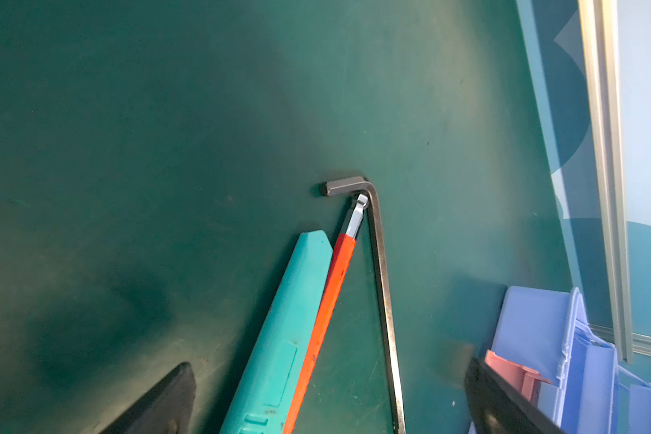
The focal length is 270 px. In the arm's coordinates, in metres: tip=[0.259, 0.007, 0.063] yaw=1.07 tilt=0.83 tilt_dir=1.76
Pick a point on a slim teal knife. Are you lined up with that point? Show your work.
Slim teal knife: pixel (283, 327)
Where the gripper would land, going straight down: (266, 325)
Offset right in the image ~ 0.007 m
Offset up in the image ~ -0.001 m
Image right, in the arm's axes = (cos(yaw), sin(yaw)) = (cos(1.07), sin(1.07)) = (0.480, 0.877)
Image up, in the arm's axes = (-sin(yaw), cos(yaw)) = (-0.877, 0.480)
Move = offset right * image right + offset up * image up = 0.007 * (0.480, 0.877) + (-0.001) * (-0.877, 0.480) = (0.004, 0.006) m
Target = tip + move = (0.259, 0.007) + (0.004, 0.006) = (0.263, 0.013) m
Distance to move = sqrt(0.004**2 + 0.006**2) = 0.007 m
Lined up (within 0.02 m)? 0.007 < 0.02, so yes
